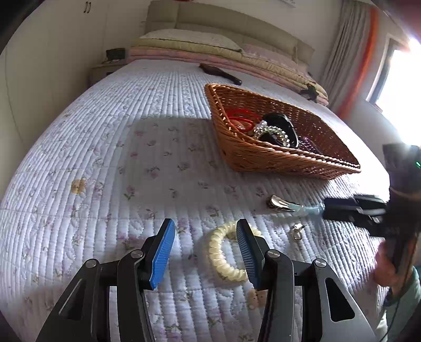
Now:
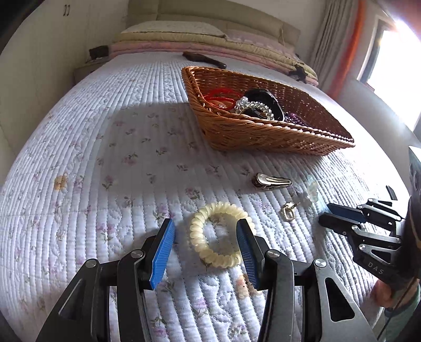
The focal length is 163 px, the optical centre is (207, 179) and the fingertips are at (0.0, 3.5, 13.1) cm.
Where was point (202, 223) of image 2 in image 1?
[220, 239]
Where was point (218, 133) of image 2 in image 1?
[239, 156]
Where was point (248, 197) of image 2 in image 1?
[262, 217]
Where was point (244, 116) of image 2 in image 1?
[265, 143]
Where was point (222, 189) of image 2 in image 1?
[239, 209]
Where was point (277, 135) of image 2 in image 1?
[292, 161]
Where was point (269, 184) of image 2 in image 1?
[281, 206]
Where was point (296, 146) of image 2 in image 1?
[307, 170]
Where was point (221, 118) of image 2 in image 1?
[245, 144]
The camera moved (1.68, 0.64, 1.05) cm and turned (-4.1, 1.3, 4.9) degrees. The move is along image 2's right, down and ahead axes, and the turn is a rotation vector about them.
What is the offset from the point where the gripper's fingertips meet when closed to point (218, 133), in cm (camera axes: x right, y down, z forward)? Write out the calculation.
Match in image 1: (239, 156)
Lens distortion: small
Corrected for the turn = (239, 156) rotated by (4.1, -1.3, -4.9) degrees = (233, 142)
Disparity in x = 233 - 218 = 15 px
Pixels from centre = 233 - 207 = 26 px
Depth = (focal length × move right - pixels from centre × move ahead) / disparity = (163 × 1.68 - 26 × 1.05) / 15 = (273.84 - 27.3) / 15 = 246.54 / 15 = 16.4 cm
Right of the camera ≈ 1.2 cm
Down from the camera ≈ -4.9 cm
Offset = (right, down, depth) - fingertips = (1.2, -4.9, 16.4) - (0.0, 3.5, 13.1) = (1.2, -8.4, 3.3) cm
If I closed now, would that point be between the fingertips? no
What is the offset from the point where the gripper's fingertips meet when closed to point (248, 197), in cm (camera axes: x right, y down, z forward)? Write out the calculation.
Match in image 1: (262, 217)
Lens distortion: too large to triangulate
Depth by eye ≈ 15.7 cm
Right of the camera ≈ 4.1 cm
Down from the camera ≈ 1.7 cm
Offset = (right, down, depth) - fingertips = (4.1, 1.7, 15.7) - (0.0, 3.5, 13.1) = (4.1, -1.8, 2.6) cm
If I closed now, would that point be between the fingertips? no
